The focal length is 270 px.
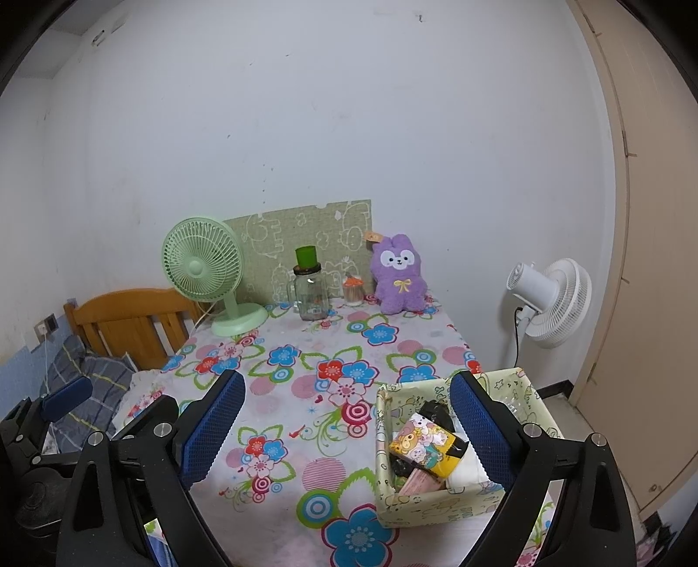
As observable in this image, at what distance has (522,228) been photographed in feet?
2.427

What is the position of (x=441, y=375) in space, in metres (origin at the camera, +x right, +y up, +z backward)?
(0.171, -0.138, -0.453)

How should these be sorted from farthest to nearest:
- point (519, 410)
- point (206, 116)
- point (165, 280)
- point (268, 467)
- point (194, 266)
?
point (165, 280), point (206, 116), point (194, 266), point (268, 467), point (519, 410)

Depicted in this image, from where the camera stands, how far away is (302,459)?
324mm

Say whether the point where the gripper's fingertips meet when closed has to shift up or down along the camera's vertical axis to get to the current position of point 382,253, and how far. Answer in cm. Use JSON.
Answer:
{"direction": "up", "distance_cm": 16.0}

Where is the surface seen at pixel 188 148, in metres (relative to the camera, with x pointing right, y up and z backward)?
(-0.492, 0.468, -0.630)

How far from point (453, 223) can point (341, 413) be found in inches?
24.67

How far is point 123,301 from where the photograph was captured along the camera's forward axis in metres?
0.791

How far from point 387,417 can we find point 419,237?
0.591 m

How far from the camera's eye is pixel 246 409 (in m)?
0.421

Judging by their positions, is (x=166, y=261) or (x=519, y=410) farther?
(x=166, y=261)

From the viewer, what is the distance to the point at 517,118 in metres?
0.590

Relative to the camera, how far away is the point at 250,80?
555 millimetres

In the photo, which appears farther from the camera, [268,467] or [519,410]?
[268,467]

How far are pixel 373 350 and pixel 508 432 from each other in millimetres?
491

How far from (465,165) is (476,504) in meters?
0.803

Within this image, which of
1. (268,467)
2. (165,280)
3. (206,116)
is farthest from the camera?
(165,280)

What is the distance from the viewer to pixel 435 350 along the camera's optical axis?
0.526m

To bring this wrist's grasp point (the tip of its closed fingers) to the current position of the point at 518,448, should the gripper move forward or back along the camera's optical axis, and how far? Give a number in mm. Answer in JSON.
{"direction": "back", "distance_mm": 70}

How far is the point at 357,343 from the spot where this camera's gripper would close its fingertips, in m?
0.458

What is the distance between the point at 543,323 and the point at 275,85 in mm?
1046

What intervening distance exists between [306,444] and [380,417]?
0.152 metres

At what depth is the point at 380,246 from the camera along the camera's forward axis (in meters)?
0.728

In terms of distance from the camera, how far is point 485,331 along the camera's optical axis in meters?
0.890

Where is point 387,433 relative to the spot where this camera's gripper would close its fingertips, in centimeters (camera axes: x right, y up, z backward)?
(4.5, -11.4, -14.3)

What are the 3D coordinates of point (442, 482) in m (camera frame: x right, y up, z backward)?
(0.101, -0.194, -0.223)

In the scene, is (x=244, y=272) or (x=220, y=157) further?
(x=244, y=272)
